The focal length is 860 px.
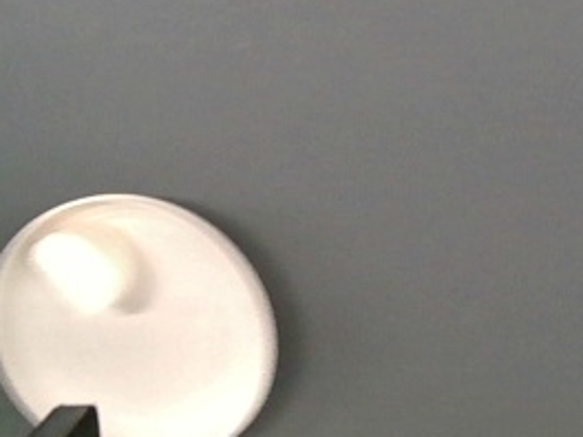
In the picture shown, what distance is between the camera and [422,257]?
57.2 cm

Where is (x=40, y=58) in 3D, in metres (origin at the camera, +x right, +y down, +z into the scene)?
(-0.166, -0.108, 0.586)

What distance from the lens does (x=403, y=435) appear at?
0.616 m

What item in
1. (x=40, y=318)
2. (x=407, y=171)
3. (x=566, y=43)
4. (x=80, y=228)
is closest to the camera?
(x=566, y=43)

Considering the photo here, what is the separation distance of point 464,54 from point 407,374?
0.226 m

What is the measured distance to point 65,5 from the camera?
570 millimetres

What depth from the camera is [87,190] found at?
60.9 centimetres

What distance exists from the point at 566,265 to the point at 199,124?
26.0 cm

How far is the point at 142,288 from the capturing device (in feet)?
2.002

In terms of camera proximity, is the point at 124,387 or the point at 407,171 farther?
the point at 124,387

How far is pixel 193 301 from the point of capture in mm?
598

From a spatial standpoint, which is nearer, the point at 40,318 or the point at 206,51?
the point at 206,51

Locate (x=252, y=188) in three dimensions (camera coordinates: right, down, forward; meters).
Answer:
(-0.025, -0.021, 0.583)

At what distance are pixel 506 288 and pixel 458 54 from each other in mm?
160

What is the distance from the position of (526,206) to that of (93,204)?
28.7 cm

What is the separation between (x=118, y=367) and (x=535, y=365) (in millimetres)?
291

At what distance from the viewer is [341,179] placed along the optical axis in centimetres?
56.7

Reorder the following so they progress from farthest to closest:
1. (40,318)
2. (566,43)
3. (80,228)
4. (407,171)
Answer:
1. (40,318)
2. (80,228)
3. (407,171)
4. (566,43)

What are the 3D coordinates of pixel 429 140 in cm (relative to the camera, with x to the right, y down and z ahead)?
(9.0, -5.1, 54.6)

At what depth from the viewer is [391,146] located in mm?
553

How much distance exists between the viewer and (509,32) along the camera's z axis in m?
0.514

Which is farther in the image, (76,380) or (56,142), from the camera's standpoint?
(76,380)

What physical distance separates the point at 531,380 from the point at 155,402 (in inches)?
10.33
